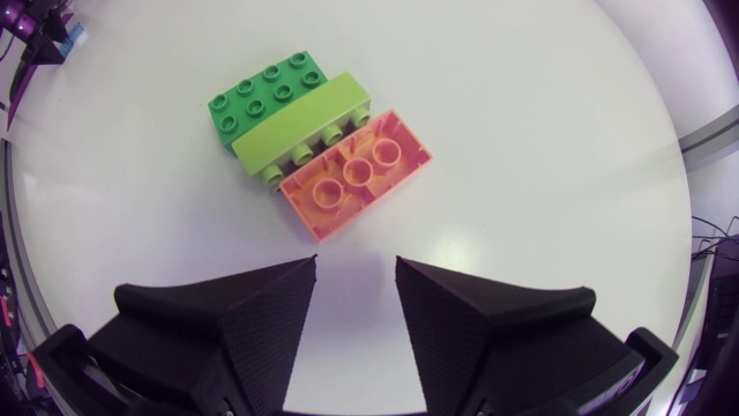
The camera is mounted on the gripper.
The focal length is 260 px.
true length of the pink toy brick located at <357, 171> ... 6 cm.
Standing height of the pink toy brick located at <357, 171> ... 2 cm.
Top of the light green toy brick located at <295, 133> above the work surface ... 3 cm.
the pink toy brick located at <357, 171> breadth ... 3 cm.
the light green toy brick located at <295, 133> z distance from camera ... 11 cm.
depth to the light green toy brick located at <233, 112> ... 12 cm.
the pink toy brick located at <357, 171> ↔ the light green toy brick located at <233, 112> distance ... 7 cm.
